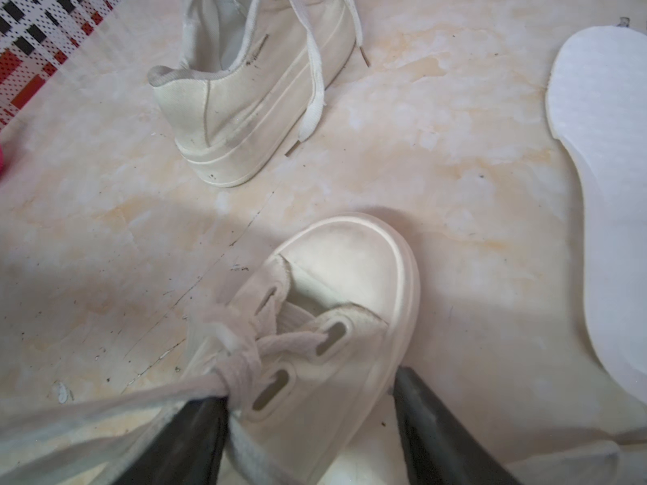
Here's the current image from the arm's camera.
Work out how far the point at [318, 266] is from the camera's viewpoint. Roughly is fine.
6 in
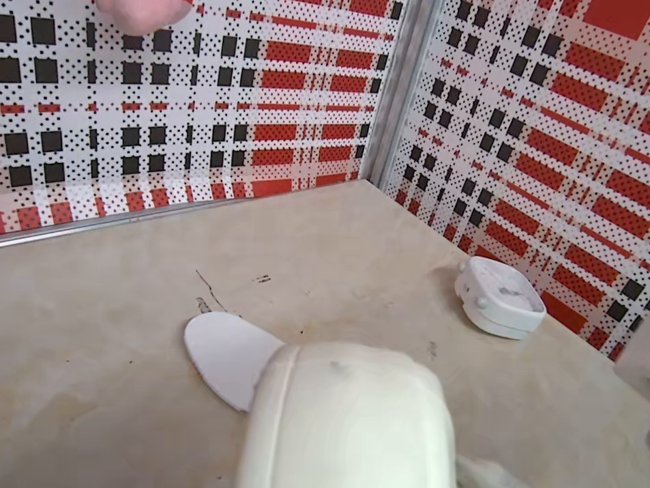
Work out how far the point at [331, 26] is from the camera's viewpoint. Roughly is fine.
25 in
